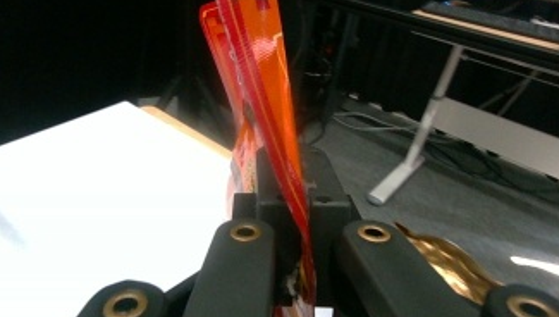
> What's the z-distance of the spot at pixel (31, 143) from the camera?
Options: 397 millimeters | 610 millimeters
610 millimeters
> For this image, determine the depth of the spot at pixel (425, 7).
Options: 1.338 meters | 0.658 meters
1.338 meters
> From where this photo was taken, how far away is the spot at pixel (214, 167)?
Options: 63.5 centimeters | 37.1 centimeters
63.5 centimeters
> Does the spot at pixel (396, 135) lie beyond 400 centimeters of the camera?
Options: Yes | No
No
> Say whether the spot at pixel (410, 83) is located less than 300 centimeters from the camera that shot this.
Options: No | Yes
Yes
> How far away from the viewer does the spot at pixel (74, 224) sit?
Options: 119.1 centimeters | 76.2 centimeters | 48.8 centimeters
48.8 centimeters
